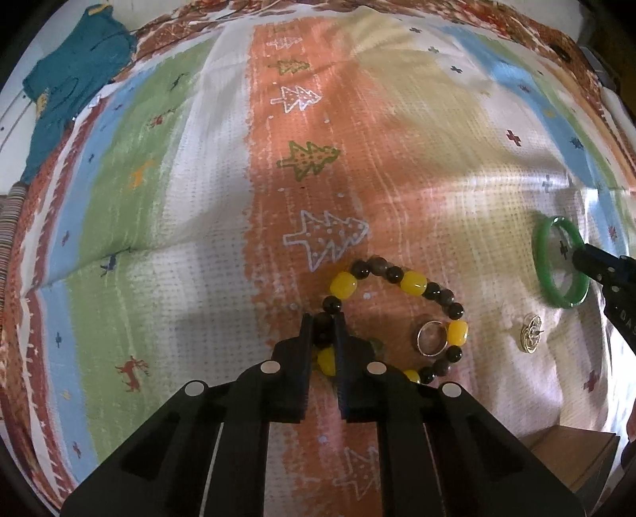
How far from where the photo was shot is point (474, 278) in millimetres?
124

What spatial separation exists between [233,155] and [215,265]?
8.6 cm

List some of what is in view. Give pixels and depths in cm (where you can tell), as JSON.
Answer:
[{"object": "teal garment", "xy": [71, 83]}, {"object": "gold filigree earring", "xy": [532, 333]}, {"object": "silver ring", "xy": [431, 338]}, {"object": "patterned cloth", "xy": [198, 198], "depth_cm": 14.4}]

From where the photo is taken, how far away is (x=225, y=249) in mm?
122

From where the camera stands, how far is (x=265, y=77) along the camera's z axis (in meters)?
0.181

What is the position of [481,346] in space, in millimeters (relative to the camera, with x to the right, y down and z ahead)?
(91, 48, 113)

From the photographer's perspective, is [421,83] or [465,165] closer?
[465,165]

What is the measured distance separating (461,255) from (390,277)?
0.160ft

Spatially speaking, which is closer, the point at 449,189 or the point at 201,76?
the point at 449,189

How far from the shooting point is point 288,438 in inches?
3.86

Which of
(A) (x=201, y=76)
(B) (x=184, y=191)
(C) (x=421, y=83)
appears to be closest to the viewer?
(B) (x=184, y=191)

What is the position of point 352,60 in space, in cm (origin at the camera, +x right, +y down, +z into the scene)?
(3.1, -21.1, 19.0)

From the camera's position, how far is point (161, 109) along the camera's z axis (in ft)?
0.604

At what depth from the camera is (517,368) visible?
4.16 inches

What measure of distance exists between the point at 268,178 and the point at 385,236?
0.082 metres

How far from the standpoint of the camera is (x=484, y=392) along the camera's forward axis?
104 millimetres

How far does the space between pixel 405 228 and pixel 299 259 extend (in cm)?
6.0

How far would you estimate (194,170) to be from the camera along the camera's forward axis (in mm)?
152
